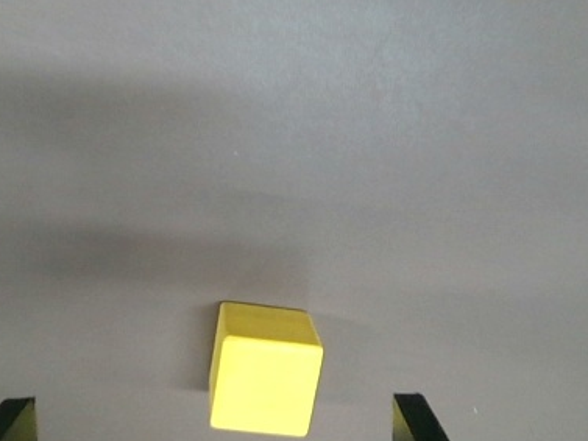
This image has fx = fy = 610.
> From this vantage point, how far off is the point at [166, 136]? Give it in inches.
11.9in.
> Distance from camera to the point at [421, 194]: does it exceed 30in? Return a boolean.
False
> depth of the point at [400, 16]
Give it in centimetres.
30.2cm.
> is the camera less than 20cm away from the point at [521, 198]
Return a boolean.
False
